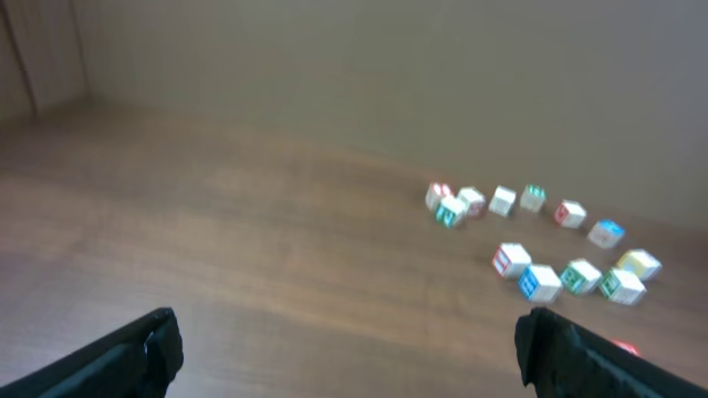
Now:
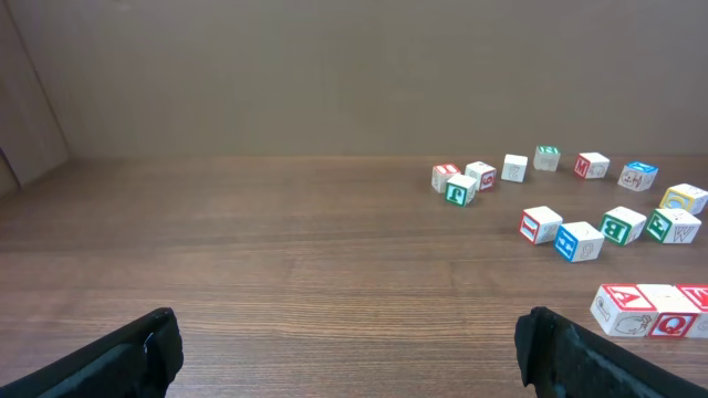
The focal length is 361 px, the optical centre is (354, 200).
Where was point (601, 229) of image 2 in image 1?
[561, 276]
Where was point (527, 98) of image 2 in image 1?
[529, 140]
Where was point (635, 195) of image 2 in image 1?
[599, 251]
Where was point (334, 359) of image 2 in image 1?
[313, 342]
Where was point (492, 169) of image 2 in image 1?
[482, 200]
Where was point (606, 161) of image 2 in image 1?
[582, 215]
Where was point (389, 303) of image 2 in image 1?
[368, 302]
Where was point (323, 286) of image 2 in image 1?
[313, 275]
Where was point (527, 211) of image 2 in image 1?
[502, 246]
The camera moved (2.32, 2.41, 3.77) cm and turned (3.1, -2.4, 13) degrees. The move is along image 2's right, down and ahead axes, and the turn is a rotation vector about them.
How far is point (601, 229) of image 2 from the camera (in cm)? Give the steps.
Match in image 1: (561, 276)
Lens distortion: small
With the camera's turn undone = (561, 276) rotated by (-3.1, 2.4, -13) degrees = (598, 246)
Shift in y = 246 − 229 = 17 px
Pixels from centre = 246 − 200 = 46 px
Depth = (focal length × move down − pixels from centre × move ahead) / shift = (361 × 2.41 − 46 × 3.77) / 17 = (870.01 − 173.42) / 17 = 696.59 / 17 = 41.0 cm
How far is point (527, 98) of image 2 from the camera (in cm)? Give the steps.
Match in image 1: (529, 140)
Lens distortion: small
With the camera's turn undone = (529, 140) rotated by (-3.1, 2.4, -13) degrees = (530, 119)
Shift in y = 119 − 98 = 21 px
Pixels from centre = 119 − 200 = -81 px
Depth = (focal length × move down − pixels from centre × move ahead) / shift = (361 × 2.41 − (-81) × 3.77) / 21 = (870.01 − (-305.37)) / 21 = 1175.38 / 21 = 56.0 cm
